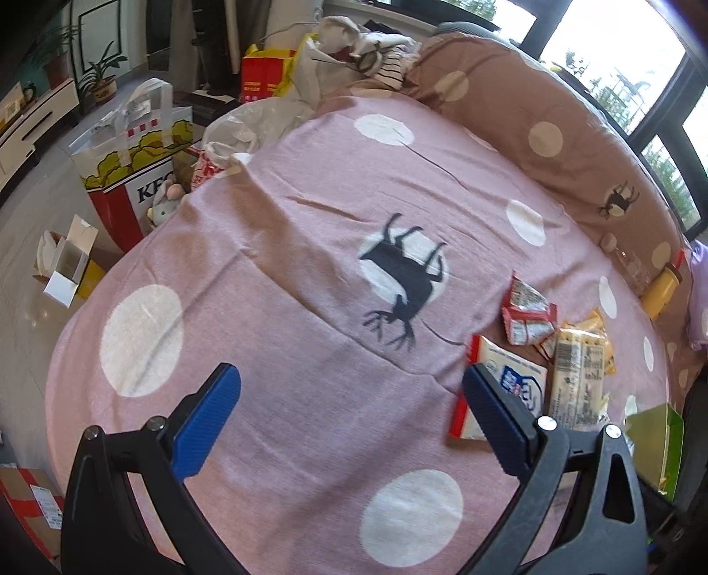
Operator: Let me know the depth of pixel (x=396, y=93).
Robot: 14.2 in
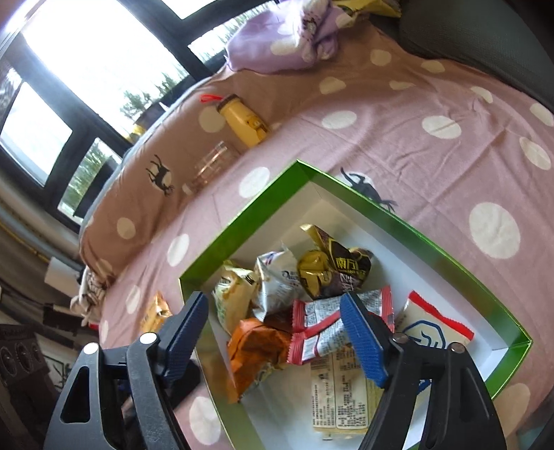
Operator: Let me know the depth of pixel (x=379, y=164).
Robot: 10.2 in
